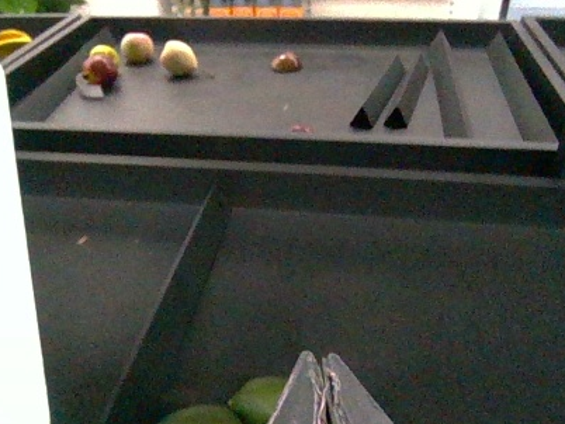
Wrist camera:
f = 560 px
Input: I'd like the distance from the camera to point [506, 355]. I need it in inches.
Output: 24.7 inches
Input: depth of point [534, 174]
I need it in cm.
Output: 89.9 centimeters
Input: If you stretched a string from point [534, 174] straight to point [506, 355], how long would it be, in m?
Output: 0.380 meters
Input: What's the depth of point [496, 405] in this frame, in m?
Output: 0.568 meters
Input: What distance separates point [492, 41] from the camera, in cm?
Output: 149.4 centimeters
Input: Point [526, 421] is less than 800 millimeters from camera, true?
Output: yes
